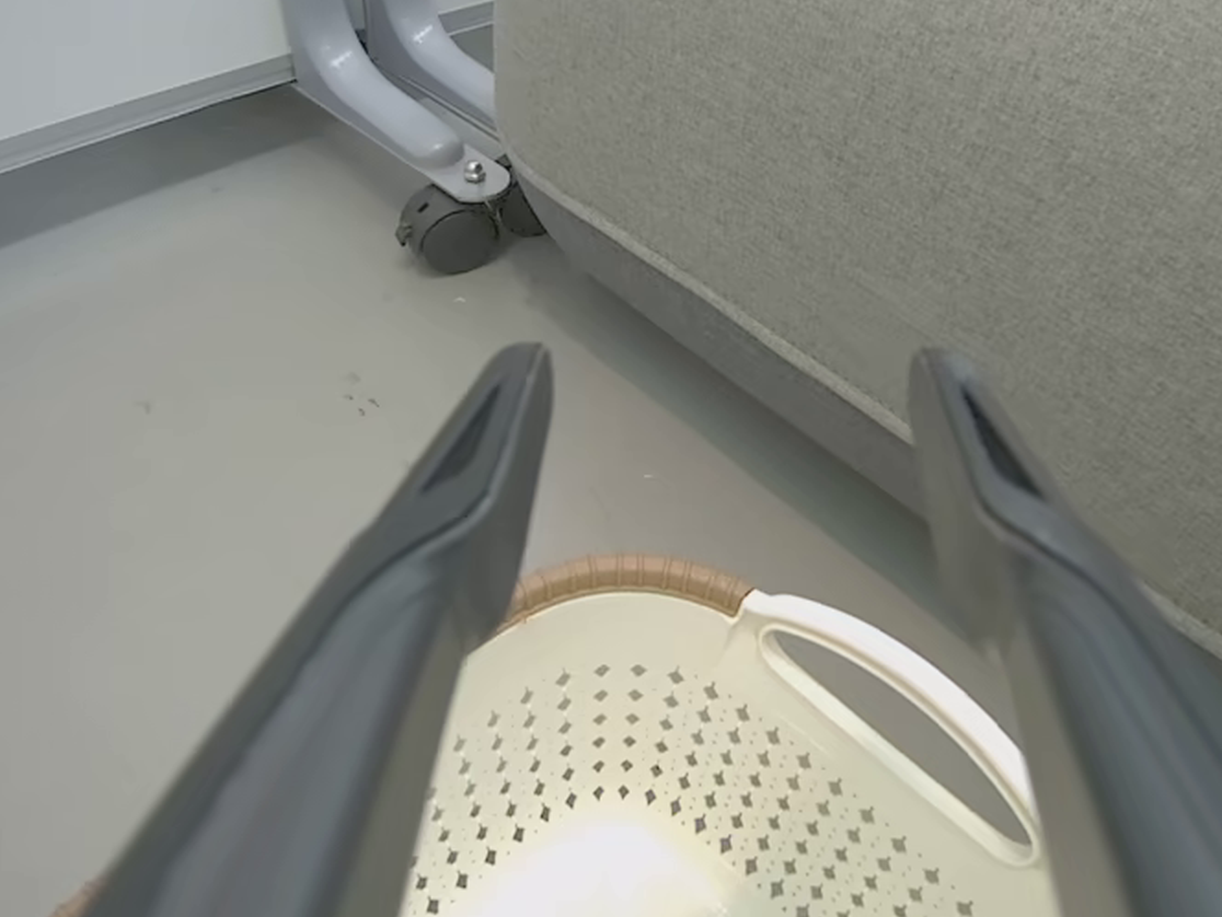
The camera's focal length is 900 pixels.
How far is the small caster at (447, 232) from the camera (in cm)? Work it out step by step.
True span: about 6.6 cm
Opposite edges: (400, 217), (499, 250)
Span in the image = sqrt((499 - 400)^2 + (250 - 217)^2) = 104 px
Distance from the camera = focal length * true span / span in the image = 900 * 6.6 / 104 = 57.1 cm
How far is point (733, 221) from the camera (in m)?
0.404
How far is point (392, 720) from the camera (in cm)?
6.6
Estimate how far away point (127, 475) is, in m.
0.456
